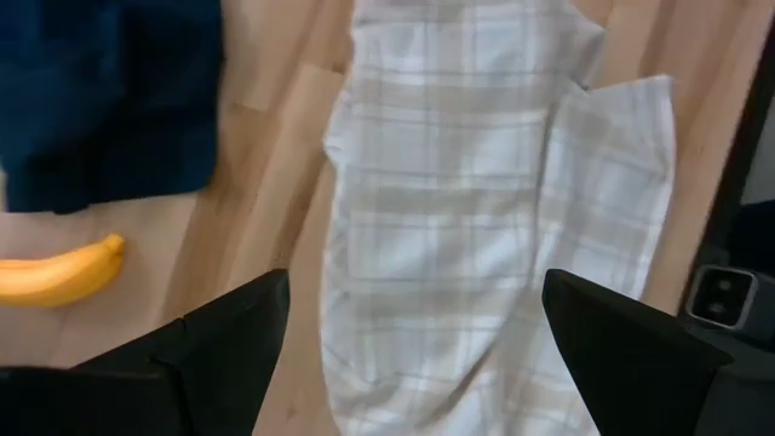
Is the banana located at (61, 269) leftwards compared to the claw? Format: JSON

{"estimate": true}

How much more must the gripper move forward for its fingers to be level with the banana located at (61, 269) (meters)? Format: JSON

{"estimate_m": 0.155}

